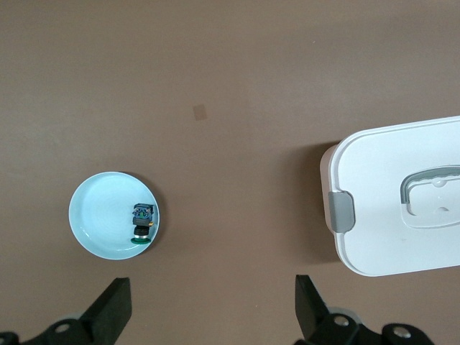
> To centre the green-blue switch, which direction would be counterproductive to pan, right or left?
right
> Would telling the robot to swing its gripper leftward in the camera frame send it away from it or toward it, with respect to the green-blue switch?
toward it
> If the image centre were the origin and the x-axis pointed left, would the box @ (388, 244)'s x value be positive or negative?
negative
